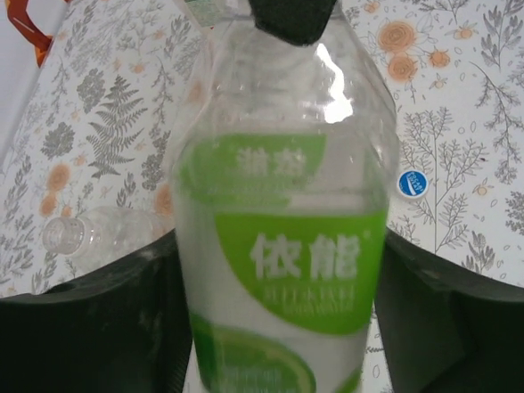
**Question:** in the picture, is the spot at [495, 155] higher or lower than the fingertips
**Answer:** Higher.

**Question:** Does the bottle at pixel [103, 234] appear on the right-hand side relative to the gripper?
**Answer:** No.

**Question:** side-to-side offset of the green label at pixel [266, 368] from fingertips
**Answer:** 0.5 cm left.

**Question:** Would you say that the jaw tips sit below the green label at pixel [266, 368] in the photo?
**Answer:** No.

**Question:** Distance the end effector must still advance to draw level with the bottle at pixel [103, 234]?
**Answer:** 6.1 cm.

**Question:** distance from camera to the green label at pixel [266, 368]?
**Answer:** 9.4 cm.

